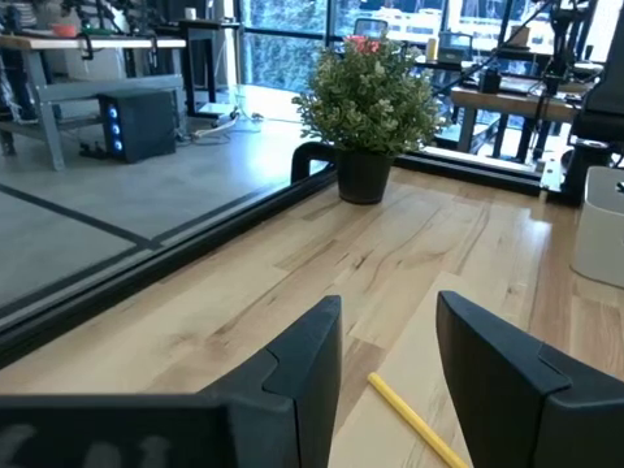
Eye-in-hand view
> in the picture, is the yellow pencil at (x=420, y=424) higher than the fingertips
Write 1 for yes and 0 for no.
0
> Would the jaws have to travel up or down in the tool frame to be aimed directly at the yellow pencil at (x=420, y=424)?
down
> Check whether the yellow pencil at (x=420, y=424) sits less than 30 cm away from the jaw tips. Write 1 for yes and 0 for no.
1
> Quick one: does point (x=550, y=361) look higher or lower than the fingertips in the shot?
lower
